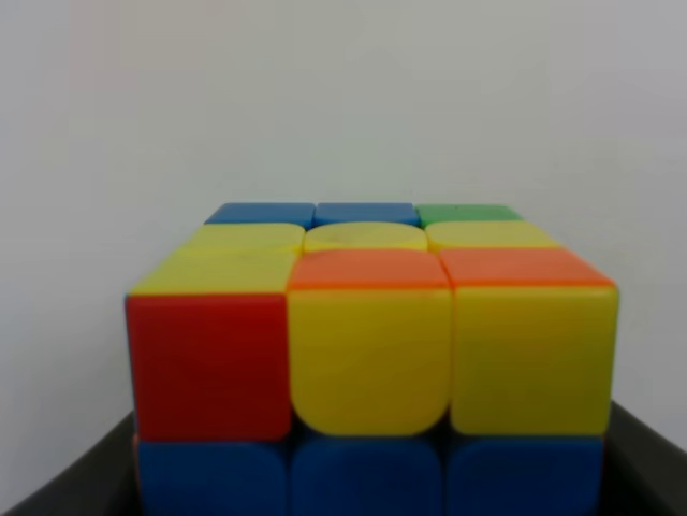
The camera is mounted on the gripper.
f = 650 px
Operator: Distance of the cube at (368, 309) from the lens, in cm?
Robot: roughly 7.2 cm
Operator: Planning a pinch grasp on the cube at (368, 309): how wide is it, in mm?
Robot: roughly 18 mm
